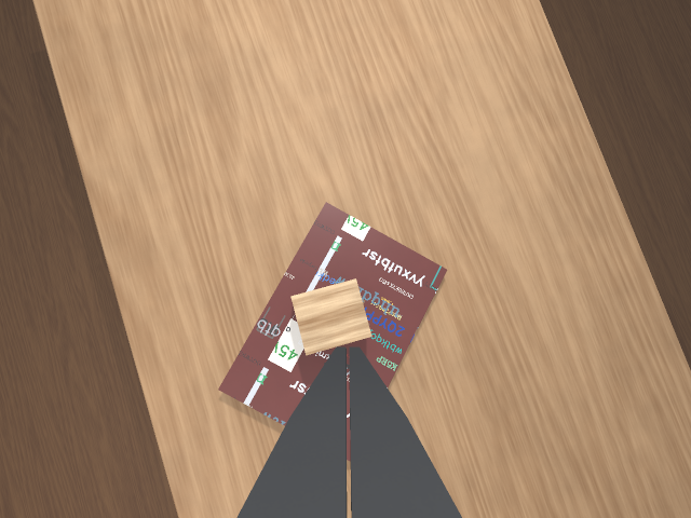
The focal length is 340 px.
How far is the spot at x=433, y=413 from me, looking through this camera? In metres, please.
Around 0.370 metres
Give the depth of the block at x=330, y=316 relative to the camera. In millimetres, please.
Around 317 millimetres
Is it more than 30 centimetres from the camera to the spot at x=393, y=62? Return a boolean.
True
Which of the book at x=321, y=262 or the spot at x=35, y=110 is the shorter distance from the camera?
The book at x=321, y=262
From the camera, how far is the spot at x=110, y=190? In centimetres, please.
Around 36.9 centimetres
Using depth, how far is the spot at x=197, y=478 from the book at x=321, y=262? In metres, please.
Around 0.256 metres
